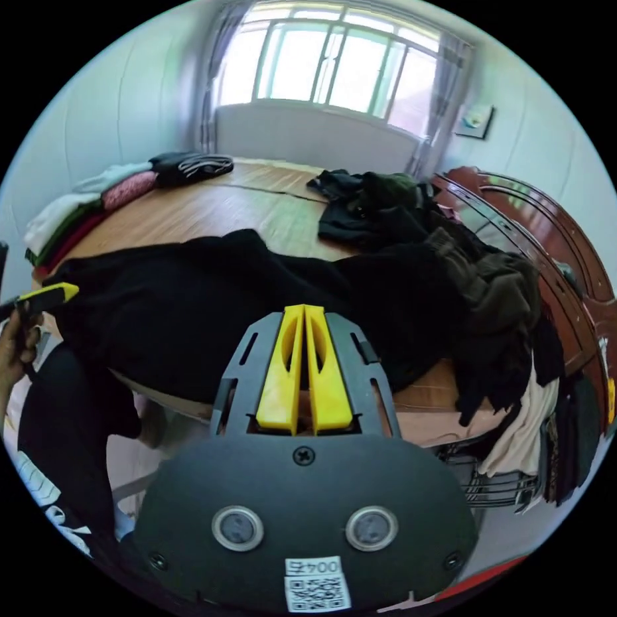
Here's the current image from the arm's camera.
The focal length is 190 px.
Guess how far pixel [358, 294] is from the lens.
It's 57.3 cm away.

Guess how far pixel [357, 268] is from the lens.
It's 58.6 cm away.

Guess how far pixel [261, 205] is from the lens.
It's 98.3 cm away.

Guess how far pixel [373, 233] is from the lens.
It's 80.7 cm away.

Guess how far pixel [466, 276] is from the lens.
It's 48.4 cm away.

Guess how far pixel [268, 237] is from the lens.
It's 77.1 cm away.

